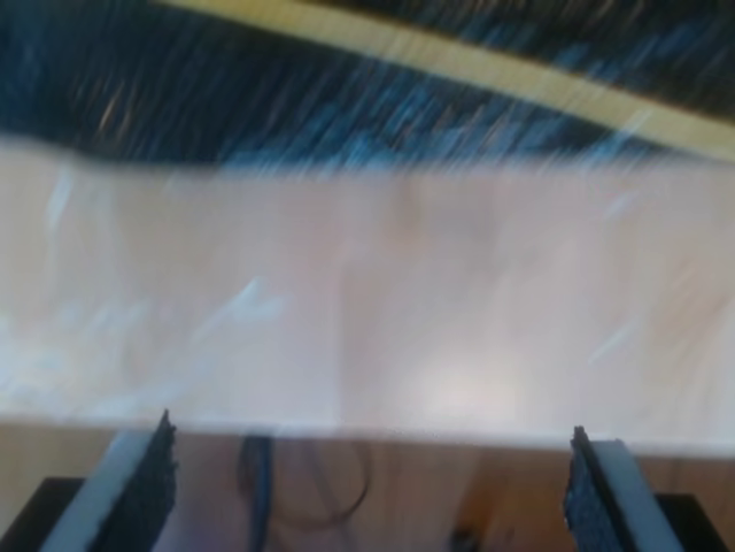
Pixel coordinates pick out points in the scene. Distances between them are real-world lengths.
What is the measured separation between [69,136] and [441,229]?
0.655 ft

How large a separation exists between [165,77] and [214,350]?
16.0 cm

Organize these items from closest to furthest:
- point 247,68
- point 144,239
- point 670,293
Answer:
point 247,68, point 670,293, point 144,239

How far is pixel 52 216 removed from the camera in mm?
403

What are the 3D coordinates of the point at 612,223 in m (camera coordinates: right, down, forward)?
(0.121, -0.025, 0.358)

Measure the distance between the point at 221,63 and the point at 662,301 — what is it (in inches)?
9.89

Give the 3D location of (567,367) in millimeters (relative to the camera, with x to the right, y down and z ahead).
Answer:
(104, 51, 380)

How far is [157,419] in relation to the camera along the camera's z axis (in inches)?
17.01

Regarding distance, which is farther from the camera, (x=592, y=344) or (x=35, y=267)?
(x=35, y=267)

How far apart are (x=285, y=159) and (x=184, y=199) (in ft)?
0.243

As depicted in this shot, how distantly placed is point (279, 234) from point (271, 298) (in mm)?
38

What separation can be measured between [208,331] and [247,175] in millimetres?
100

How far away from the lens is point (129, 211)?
0.398 m

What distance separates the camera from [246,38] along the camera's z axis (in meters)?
0.322

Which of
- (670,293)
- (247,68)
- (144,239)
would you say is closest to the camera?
(247,68)

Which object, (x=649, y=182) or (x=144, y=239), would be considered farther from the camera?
(x=144, y=239)

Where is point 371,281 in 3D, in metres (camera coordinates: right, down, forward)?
(-0.002, 0.004, 0.384)

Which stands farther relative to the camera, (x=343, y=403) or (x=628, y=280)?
(x=343, y=403)

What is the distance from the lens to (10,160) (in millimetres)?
394

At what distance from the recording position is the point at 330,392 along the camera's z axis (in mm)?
410

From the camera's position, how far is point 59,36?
0.332 metres

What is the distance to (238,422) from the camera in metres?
0.427

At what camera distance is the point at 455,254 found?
0.372 m
